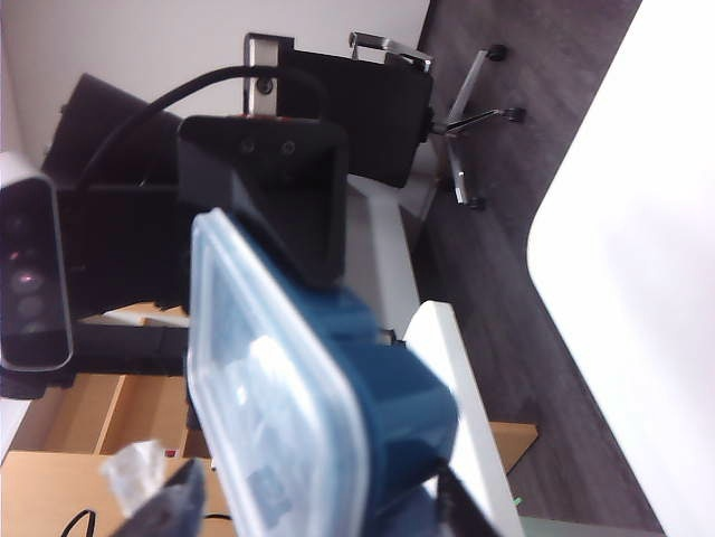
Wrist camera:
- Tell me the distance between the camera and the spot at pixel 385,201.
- About 9.1 feet.
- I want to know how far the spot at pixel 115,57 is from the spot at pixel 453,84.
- ~6.2 feet
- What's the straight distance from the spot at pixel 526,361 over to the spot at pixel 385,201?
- ~4.6 feet
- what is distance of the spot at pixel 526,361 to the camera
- I'd say 5.3 feet.
